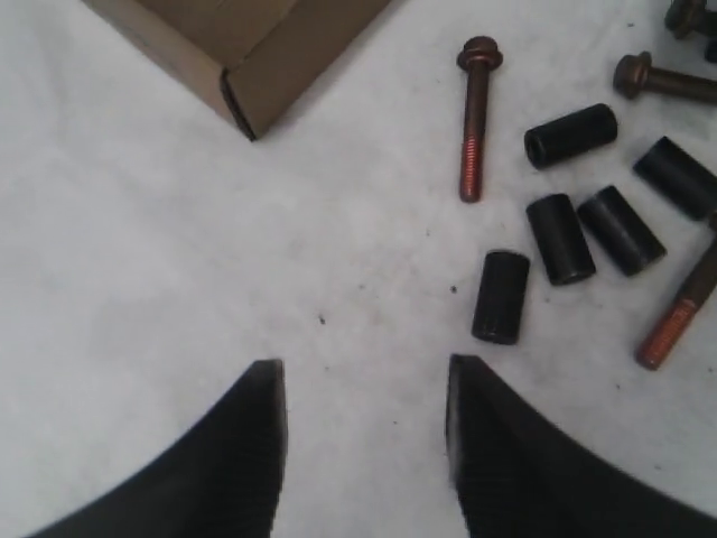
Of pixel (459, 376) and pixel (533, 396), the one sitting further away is pixel (533, 396).
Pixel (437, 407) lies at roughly 215 mm from the camera.
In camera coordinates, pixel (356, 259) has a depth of 236 mm.
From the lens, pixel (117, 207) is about 256 mm away.
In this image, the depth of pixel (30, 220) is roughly 259 mm.
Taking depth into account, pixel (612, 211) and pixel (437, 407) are 103 mm apart.
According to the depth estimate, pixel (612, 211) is 219 mm from the camera.
